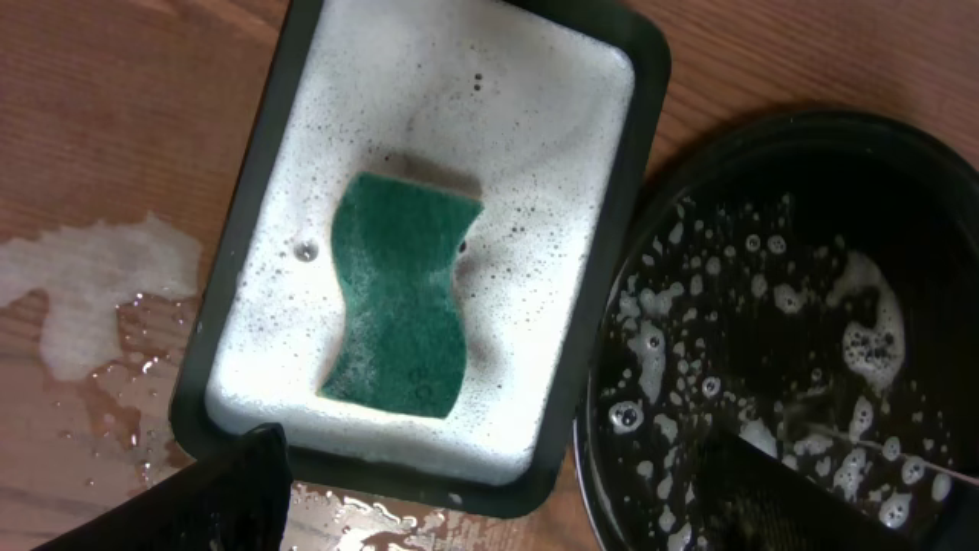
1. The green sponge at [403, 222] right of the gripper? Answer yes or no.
No
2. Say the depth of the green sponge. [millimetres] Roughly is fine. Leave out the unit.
254
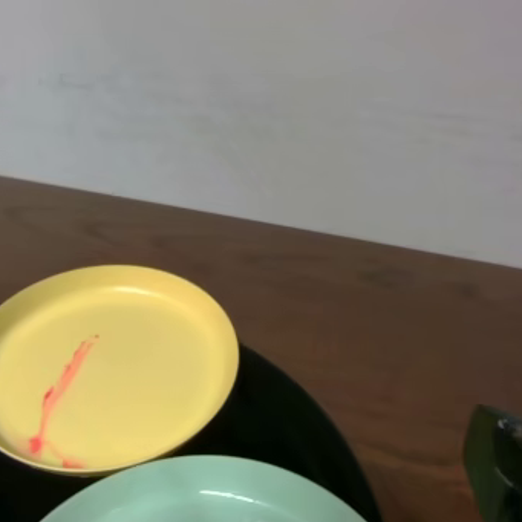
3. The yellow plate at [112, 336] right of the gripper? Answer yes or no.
No
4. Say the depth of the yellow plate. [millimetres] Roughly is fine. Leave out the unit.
372
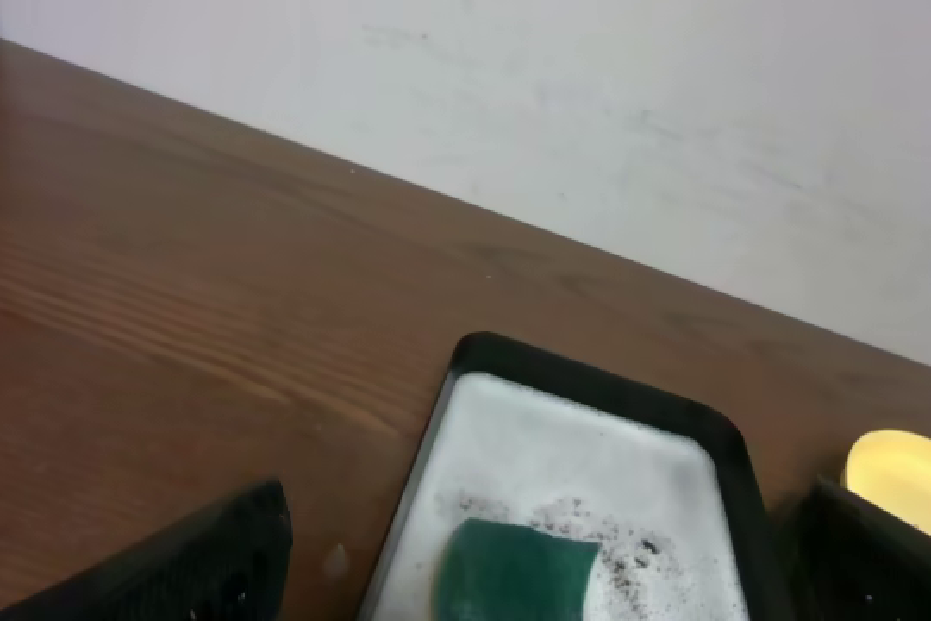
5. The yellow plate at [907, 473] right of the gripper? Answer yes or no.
Yes
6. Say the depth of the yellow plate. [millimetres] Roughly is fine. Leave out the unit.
407
